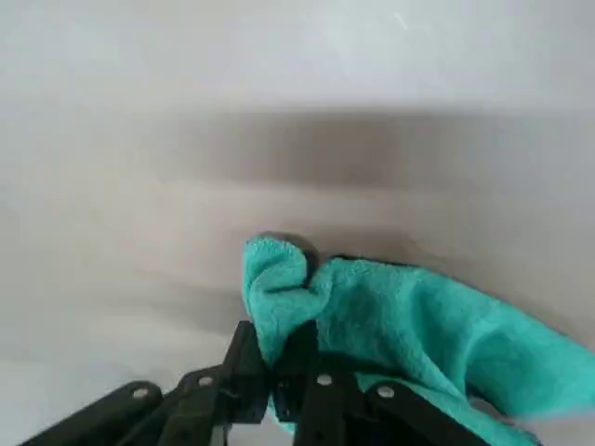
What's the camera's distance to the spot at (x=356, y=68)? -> Its depth is about 139 millimetres.
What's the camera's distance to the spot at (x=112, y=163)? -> Its depth is about 174 millimetres.
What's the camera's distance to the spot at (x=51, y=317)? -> Its depth is about 222 millimetres.
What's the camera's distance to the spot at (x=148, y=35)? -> Its depth is about 150 millimetres.
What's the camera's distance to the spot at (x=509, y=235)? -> Its depth is about 151 millimetres.
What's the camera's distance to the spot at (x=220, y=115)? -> Its depth is about 156 millimetres.
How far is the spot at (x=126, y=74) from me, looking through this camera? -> Estimated at 157 millimetres.
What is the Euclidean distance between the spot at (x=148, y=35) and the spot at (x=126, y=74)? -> About 20 millimetres apart.
